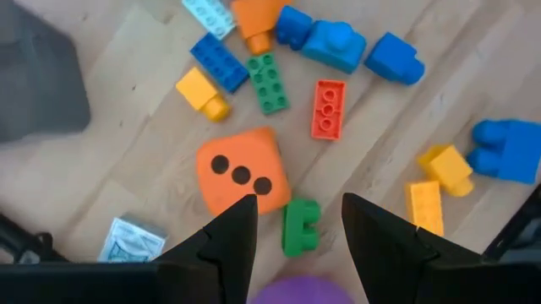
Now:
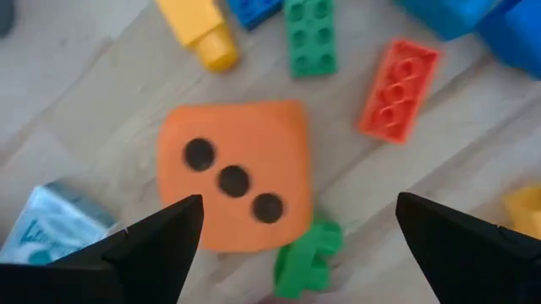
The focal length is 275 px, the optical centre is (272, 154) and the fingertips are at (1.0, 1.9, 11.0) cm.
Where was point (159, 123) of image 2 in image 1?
[186, 161]
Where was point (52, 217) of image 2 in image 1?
[127, 238]
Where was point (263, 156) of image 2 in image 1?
[254, 157]
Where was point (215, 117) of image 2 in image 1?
[224, 143]
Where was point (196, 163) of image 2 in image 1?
[218, 169]
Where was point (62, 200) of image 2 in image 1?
[132, 225]
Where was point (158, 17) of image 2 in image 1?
[176, 97]
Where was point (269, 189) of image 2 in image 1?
[260, 175]
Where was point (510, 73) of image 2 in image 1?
[393, 84]
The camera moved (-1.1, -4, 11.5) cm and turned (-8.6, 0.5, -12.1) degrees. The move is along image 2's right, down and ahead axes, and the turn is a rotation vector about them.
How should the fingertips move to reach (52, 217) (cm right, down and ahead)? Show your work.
In image 1: (127, 238)
Lens distortion: small
Corrected for the turn = (127, 238) rotated by (8.6, -0.5, 12.1) degrees = (118, 164)
Disparity in x = 118 - 52 = 66 px
Pixels from centre = 118 - 272 = -154 px
Depth = (focal length * move right - pixels from centre * move ahead) / disparity = (275 * (-1.1) - (-154) * 11.5) / 66 = (-302.5 - (-1771)) / 66 = 1468.5 / 66 = 22.2 cm
Right of the camera ≈ -18.0 cm
Down from the camera ≈ 5.2 cm
From the fingertips = (right, down, depth) - fingertips = (-18.0, 5.2, 22.2) - (1.0, 1.9, 11.0) = (-19.0, 3.3, 11.2) cm
Between the fingers? no
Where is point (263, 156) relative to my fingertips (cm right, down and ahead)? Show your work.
In image 1: (254, 157)
Lens distortion: small
Corrected for the turn = (254, 157) rotated by (8.6, -0.5, 12.1) degrees = (256, 112)
Disparity in y = 112 - 156 = -44 px
Pixels from centre = 112 - 154 = -42 px
Depth = (focal length * move down - pixels from centre * move ahead) / disparity = (275 * (-4) - (-42) * 11.5) / (-44) = (-1100 - (-483)) / (-44) = -617 / (-44) = 14.0 cm
Right of the camera = (x - centre x) * depth / focal length = (263 - 272) * 14.0 / 275 = -0.5 cm
Down from the camera = (y - centre y) * depth / focal length = (156 - 154) * 14.0 / 275 = 0.1 cm
From the fingertips = (right, down, depth) - fingertips = (-0.5, 0.1, 14.0) - (1.0, 1.9, 11.0) = (-1.5, -1.8, 3.0) cm
Between the fingers? no
